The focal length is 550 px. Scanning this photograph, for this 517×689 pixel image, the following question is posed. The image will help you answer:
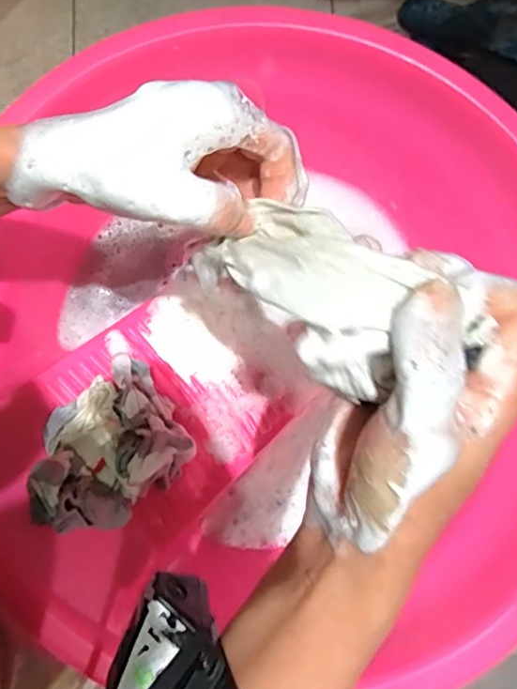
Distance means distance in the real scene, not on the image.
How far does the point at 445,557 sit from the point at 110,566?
0.230 m

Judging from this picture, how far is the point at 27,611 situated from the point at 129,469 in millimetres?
105

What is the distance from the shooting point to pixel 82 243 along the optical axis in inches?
19.81

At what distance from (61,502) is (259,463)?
8.54 inches

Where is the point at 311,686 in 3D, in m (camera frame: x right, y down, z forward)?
(0.019, 0.138, 0.247)

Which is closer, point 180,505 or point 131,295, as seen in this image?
point 180,505

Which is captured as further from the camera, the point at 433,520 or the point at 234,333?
the point at 234,333

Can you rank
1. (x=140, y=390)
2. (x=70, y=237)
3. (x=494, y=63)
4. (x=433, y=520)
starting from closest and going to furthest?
(x=433, y=520) → (x=140, y=390) → (x=70, y=237) → (x=494, y=63)

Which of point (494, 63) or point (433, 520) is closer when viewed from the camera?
point (433, 520)

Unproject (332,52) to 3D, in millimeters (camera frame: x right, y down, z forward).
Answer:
(61, -243, 439)

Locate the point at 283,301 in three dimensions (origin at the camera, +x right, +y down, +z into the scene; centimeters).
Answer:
(1.0, -2.0, 24.7)

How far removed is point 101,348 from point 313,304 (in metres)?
0.231

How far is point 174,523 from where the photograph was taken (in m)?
0.402

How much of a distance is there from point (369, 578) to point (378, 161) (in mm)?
378

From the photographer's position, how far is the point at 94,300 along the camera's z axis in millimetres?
508

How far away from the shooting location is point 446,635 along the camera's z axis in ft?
1.276

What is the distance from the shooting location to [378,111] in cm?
47.5

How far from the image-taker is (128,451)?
0.362 metres

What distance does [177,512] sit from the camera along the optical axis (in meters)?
0.404

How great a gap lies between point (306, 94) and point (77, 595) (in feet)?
1.425

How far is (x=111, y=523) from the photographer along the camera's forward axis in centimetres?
36.2

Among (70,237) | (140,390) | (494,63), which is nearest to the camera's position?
(140,390)

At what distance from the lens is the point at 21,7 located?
0.559 metres
